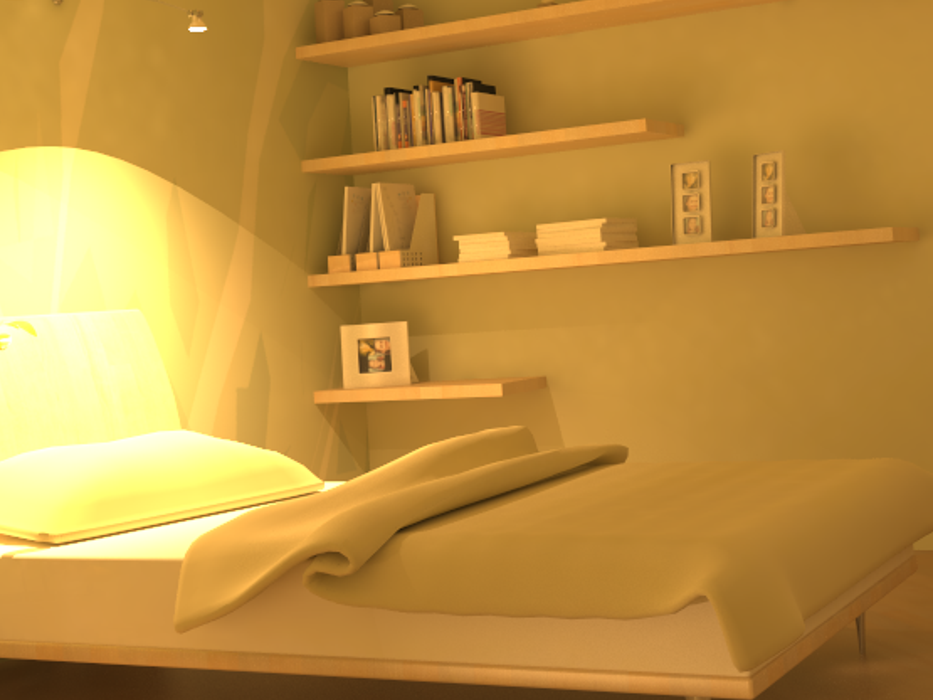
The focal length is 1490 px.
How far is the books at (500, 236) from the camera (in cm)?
502.1
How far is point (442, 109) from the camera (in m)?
5.126
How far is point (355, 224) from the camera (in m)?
5.239
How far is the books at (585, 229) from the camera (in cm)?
487.6
